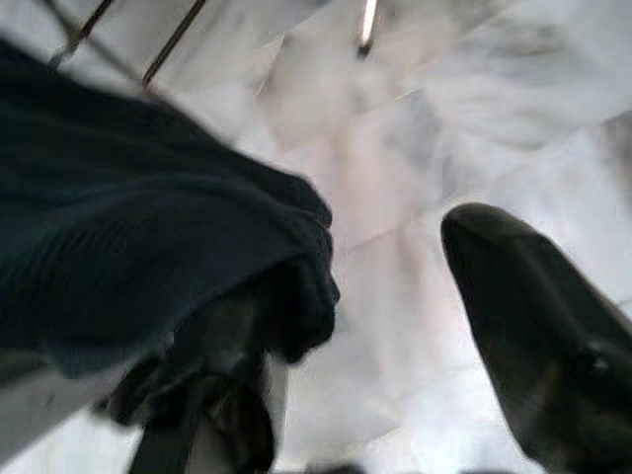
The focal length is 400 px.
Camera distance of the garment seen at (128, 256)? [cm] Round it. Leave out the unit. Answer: 7
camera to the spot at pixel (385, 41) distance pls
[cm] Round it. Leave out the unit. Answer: 92
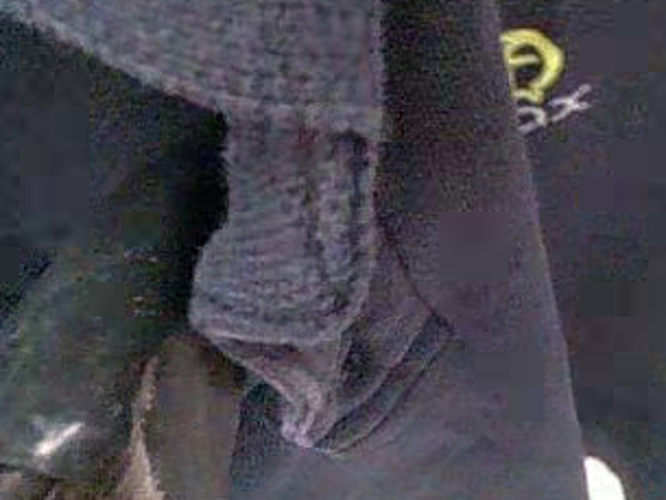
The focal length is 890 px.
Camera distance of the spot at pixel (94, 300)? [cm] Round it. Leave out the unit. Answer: 6
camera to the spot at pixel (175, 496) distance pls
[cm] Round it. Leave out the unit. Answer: 6
